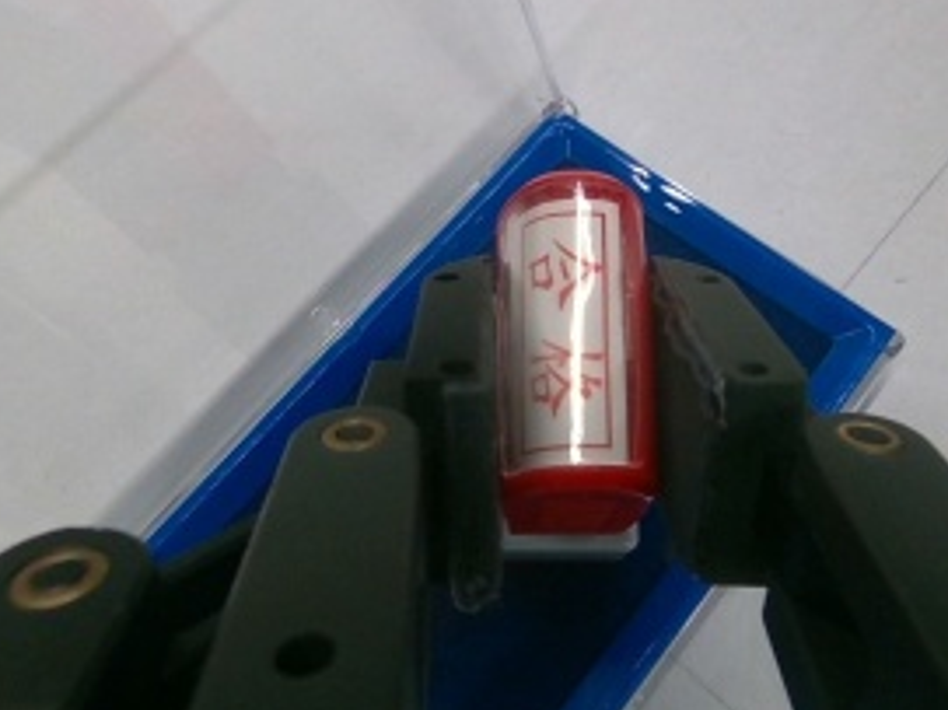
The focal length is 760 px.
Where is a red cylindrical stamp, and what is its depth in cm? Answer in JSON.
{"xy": [571, 358], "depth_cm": 10.1}
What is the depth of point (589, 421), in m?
0.099
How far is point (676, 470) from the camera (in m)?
0.096
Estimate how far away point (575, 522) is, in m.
0.105
